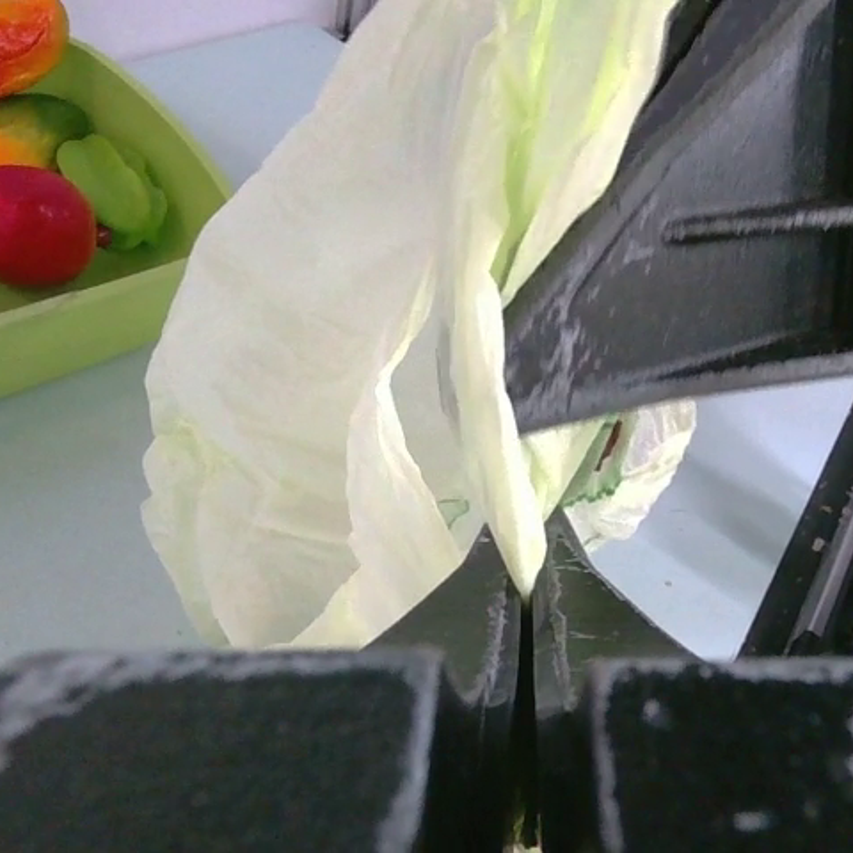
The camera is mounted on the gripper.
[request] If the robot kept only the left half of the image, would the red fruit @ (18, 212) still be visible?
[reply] yes
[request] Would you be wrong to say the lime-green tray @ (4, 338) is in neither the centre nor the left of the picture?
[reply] yes
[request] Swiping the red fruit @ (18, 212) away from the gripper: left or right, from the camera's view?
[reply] left
